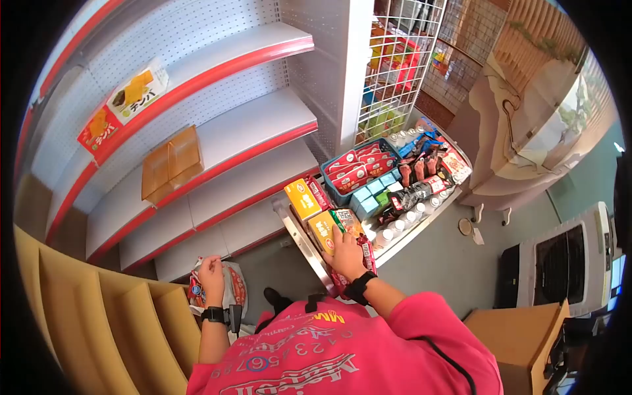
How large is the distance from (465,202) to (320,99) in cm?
132.1

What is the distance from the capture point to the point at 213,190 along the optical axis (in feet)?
3.080

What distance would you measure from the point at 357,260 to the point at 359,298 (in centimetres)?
9.6

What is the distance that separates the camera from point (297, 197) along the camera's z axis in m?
0.596

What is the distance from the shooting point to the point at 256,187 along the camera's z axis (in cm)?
108.0

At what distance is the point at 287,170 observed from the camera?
1083 millimetres

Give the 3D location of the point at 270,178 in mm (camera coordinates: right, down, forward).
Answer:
(-285, -135, 1075)

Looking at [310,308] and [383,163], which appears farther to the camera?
[383,163]

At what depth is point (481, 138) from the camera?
119.5cm

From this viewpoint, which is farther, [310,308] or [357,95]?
[357,95]

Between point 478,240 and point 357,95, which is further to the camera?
point 478,240

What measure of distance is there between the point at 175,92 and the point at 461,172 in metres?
0.950

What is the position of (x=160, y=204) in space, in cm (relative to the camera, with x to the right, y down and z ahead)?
(-60.0, 0.6, 56.9)

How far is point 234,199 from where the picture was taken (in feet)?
3.381

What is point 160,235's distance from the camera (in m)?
0.816

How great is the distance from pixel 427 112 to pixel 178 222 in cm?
224.2

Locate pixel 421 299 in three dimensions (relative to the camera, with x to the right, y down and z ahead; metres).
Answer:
(0.188, 0.184, 0.318)

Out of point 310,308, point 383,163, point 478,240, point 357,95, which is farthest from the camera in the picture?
point 478,240

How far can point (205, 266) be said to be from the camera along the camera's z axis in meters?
0.395

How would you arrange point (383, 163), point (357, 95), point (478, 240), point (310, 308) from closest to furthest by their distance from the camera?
point (310, 308) < point (357, 95) < point (383, 163) < point (478, 240)

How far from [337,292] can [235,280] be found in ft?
2.817

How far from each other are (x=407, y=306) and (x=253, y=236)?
105.5 centimetres

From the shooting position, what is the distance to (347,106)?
0.570 metres
